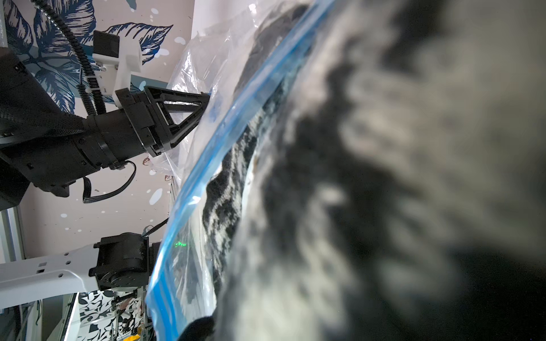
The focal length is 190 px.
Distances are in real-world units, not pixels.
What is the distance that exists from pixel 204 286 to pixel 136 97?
19.0cm

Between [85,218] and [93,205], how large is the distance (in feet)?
0.148

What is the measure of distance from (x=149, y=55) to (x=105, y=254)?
0.457m

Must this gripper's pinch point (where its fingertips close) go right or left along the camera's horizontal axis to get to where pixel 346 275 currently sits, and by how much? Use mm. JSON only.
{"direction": "right", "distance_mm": 20}

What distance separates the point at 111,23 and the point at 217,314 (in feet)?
2.107

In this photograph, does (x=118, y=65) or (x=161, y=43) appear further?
(x=161, y=43)

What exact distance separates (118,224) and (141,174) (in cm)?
18.0

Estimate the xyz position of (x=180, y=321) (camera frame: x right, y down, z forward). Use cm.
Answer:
(-3.2, 5.0, 6.7)

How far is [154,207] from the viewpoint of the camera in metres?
0.670

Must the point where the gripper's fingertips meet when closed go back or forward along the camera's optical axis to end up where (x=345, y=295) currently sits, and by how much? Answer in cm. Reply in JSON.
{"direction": "back", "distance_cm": 4.4}

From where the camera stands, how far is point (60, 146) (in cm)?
17.6

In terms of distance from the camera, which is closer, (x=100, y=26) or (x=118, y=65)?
(x=118, y=65)

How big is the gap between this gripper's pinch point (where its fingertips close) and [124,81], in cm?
24.0

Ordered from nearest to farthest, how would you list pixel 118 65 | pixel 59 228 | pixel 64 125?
pixel 64 125
pixel 118 65
pixel 59 228

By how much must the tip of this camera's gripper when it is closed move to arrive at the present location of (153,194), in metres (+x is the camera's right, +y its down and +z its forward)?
(-0.406, 0.030, 0.559)

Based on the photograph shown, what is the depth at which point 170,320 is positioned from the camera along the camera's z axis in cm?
15.4

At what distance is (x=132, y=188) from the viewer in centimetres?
61.4

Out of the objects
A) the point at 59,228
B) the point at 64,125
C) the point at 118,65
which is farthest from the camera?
the point at 59,228

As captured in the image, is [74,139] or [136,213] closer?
[74,139]

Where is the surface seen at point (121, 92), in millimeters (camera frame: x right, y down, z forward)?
(-148, -70, 187)

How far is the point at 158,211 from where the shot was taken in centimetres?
68.4

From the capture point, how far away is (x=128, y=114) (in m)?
0.185

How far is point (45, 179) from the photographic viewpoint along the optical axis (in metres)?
0.176

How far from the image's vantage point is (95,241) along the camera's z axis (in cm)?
61.8

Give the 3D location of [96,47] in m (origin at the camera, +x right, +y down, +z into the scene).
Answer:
(-0.184, -0.118, 0.199)

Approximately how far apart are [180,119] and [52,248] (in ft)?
2.296

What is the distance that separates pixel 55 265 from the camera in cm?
29.3
